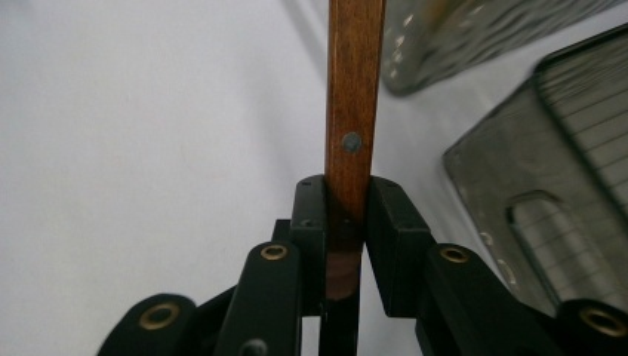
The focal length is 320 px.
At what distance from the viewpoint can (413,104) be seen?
6.81 inches

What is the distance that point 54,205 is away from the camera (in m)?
0.165

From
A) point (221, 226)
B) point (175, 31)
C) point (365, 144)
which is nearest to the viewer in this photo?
point (365, 144)

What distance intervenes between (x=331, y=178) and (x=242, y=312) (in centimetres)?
4.6

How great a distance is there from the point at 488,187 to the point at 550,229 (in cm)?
3.0

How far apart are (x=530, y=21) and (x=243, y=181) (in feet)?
0.525

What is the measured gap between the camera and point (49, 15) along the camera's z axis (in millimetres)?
196

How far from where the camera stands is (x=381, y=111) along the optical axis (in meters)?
0.172

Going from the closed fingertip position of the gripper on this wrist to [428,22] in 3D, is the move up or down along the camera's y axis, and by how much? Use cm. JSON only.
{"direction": "up", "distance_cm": 6.4}

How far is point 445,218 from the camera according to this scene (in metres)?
0.158

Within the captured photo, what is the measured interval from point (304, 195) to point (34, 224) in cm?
16.0

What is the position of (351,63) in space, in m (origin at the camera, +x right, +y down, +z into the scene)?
(0.009, -0.029, 0.080)

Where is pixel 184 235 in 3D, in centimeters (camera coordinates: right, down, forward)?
(-6.4, 2.8, 15.9)

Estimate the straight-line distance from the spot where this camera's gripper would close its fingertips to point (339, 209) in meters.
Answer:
0.021

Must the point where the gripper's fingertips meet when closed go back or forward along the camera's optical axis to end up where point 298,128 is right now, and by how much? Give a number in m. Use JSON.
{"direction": "forward", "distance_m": 0.059}

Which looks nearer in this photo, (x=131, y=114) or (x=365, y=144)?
(x=365, y=144)

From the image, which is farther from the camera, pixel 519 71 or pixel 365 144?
pixel 519 71

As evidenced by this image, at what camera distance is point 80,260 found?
15.7 cm

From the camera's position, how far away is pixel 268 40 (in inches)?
7.32

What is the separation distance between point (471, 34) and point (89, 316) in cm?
21.7

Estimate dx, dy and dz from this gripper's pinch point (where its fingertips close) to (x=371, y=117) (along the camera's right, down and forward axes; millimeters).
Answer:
(6, -22, -28)

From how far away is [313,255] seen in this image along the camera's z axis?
72mm

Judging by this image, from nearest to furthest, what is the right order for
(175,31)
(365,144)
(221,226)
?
(365,144)
(221,226)
(175,31)

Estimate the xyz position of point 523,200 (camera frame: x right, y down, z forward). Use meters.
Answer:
(0.076, 0.008, 0.115)

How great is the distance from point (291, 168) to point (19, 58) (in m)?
0.176

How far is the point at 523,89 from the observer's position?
3.82 inches

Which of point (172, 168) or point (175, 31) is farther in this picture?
point (175, 31)
